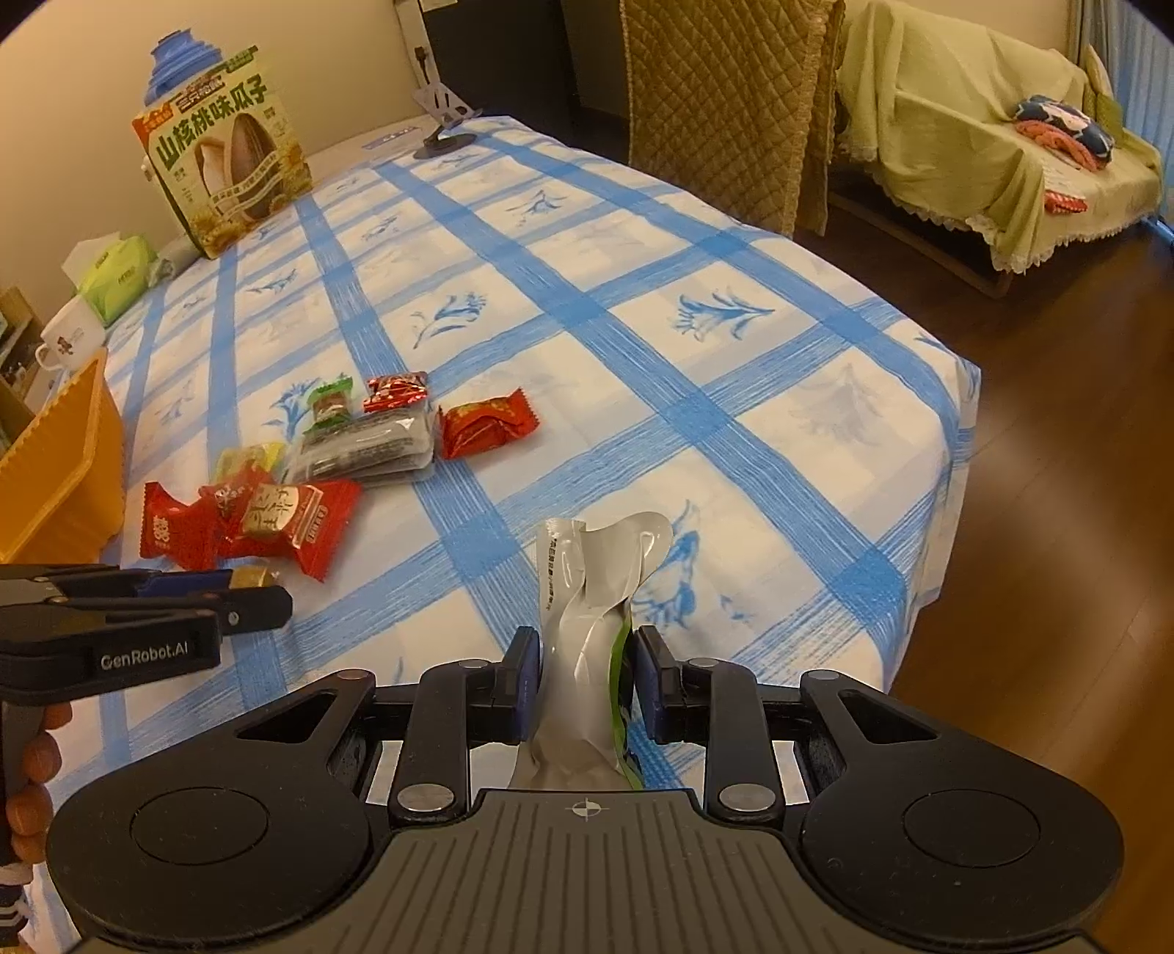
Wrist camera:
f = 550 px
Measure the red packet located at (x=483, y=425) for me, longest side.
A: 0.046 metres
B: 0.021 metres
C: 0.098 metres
A
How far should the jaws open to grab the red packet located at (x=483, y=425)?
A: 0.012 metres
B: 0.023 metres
B
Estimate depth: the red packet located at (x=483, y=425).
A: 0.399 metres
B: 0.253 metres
B
